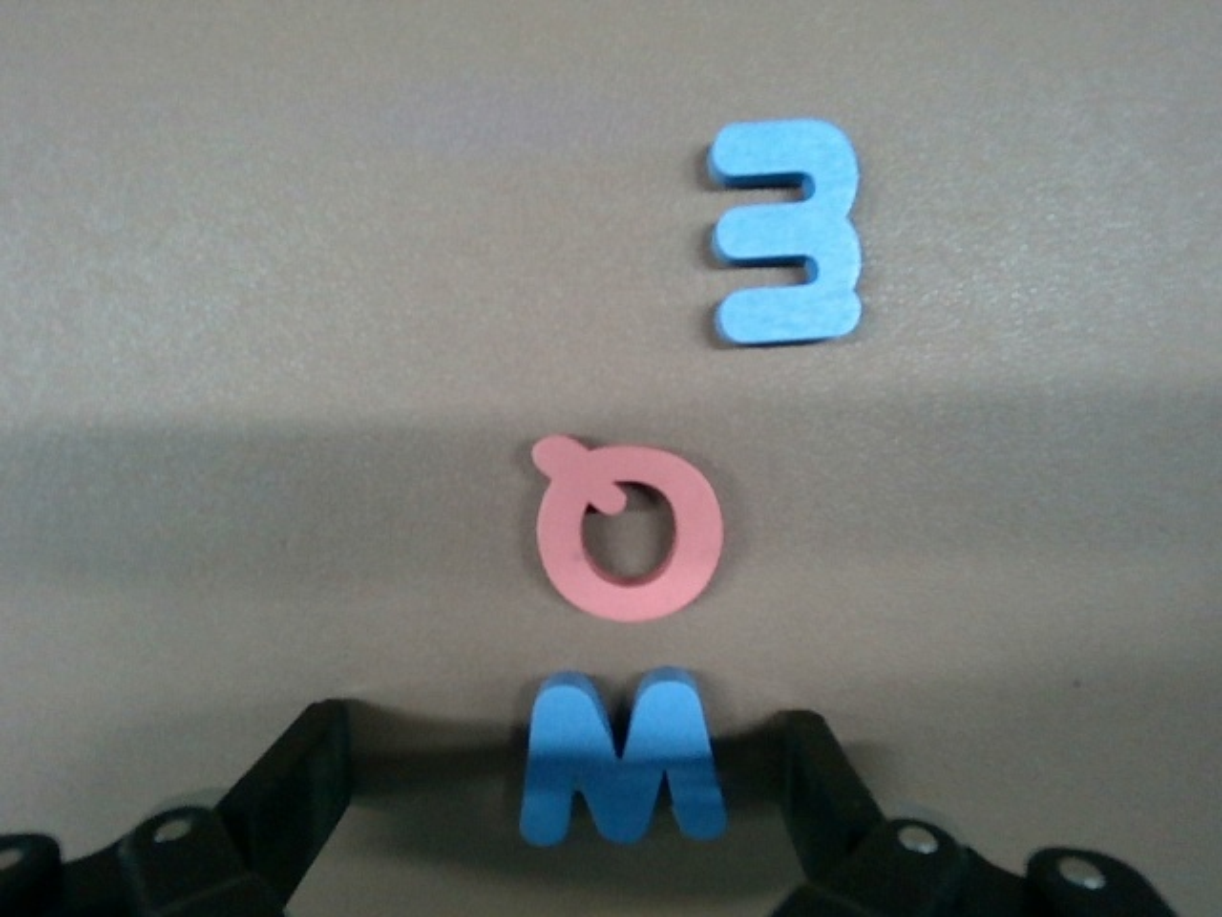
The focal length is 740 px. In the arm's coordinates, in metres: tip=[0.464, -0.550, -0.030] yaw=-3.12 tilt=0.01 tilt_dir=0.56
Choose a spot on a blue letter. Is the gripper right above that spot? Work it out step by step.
Blue letter: at (569, 759)
Spot straight below the gripper: (570, 746)
Gap right in the picture ≈ 0.002 m
Gap up in the picture ≈ 0.011 m
Picture right, in the arm's axes = (cos(yaw), sin(yaw)) = (cos(-3.12), sin(-3.12)) = (-1.000, -0.022)
Picture up, in the arm's axes = (-sin(yaw), cos(yaw)) = (0.022, -1.000)
Move = gap right * picture right + gap up * picture up = 0.002 * (-1.000, -0.022) + 0.011 * (0.022, -1.000) = (-0.002, -0.011) m
New position = tip + move = (0.464, -0.550) + (-0.002, -0.011) = (0.462, -0.561) m
Distance to move = sqrt((-0.002)^2 + (-0.011)^2) = 0.011 m
Lined up (within 0.02 m)? 0.011 < 0.02, so yes
